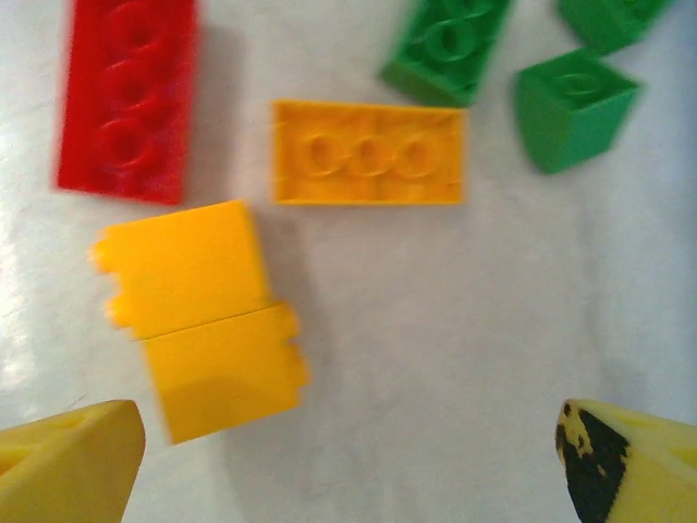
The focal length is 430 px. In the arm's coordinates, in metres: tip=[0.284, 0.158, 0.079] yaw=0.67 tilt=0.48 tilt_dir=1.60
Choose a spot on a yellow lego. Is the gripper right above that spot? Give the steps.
Yellow lego: at (342, 153)
Where the gripper would land: (309, 367)
Gap right in the image ~ 0.013 m
Gap up in the image ~ 0.066 m
Image right, in the arm's axes = (cos(yaw), sin(yaw)) = (cos(0.67), sin(0.67)) = (0.784, 0.621)
Image up, in the arm's axes = (-sin(yaw), cos(yaw)) = (-0.621, 0.784)
Move = gap right * image right + gap up * image up = 0.013 * (0.784, 0.621) + 0.066 * (-0.621, 0.784) = (-0.031, 0.060) m
Target = tip + move = (0.284, 0.158) + (-0.031, 0.060) = (0.253, 0.218) m
Distance to move = sqrt((-0.031)**2 + 0.060**2) = 0.068 m
Lined up (within 0.02 m)? 0.068 >= 0.02, so no
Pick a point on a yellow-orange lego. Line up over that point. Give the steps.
Yellow-orange lego: at (197, 299)
Where the gripper would land: (309, 367)
Gap right in the image ~ -0.031 m
Gap up in the image ~ 0.023 m
Image right, in the arm's axes = (cos(yaw), sin(yaw)) = (cos(0.67), sin(0.67)) = (0.784, 0.621)
Image up, in the arm's axes = (-sin(yaw), cos(yaw)) = (-0.621, 0.784)
Move = gap right * image right + gap up * image up = -0.031 * (0.784, 0.621) + 0.023 * (-0.621, 0.784) = (-0.039, -0.001) m
Target = tip + move = (0.284, 0.158) + (-0.039, -0.001) = (0.245, 0.157) m
Distance to move = sqrt((-0.039)**2 + (-0.001)**2) = 0.039 m
Lined up to begin with (within 0.02 m)? 0.039 >= 0.02, so no
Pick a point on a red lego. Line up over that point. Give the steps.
Red lego: at (129, 93)
Where the gripper would land: (309, 367)
Gap right in the image ~ -0.048 m
Gap up in the image ~ 0.081 m
Image right, in the arm's axes = (cos(yaw), sin(yaw)) = (cos(0.67), sin(0.67)) = (0.784, 0.621)
Image up, in the arm's axes = (-sin(yaw), cos(yaw)) = (-0.621, 0.784)
Move = gap right * image right + gap up * image up = -0.048 * (0.784, 0.621) + 0.081 * (-0.621, 0.784) = (-0.088, 0.034) m
Target = tip + move = (0.284, 0.158) + (-0.088, 0.034) = (0.196, 0.192) m
Distance to move = sqrt((-0.088)**2 + 0.034**2) = 0.094 m
Lined up to begin with (within 0.02 m)? 0.094 >= 0.02, so no
